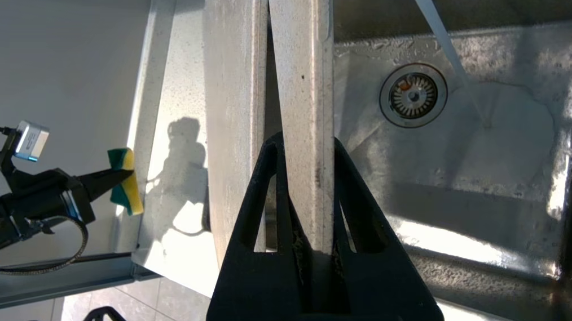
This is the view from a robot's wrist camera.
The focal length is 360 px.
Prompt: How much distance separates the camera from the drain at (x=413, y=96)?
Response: Estimated at 653 mm.

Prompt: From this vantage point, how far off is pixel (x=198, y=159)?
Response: Approximately 625 mm.

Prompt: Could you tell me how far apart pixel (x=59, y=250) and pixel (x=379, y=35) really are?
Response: It's about 686 mm.

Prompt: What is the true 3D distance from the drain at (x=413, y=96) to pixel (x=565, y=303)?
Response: Estimated: 364 mm.

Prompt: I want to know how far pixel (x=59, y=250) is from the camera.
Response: Maybe 599 mm.

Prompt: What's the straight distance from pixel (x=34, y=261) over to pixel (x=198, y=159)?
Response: I get 317 mm.

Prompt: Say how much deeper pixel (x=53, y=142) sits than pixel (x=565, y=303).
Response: Pixel (x=53, y=142) is farther by 101 mm.

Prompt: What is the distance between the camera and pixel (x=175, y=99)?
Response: 673 mm.

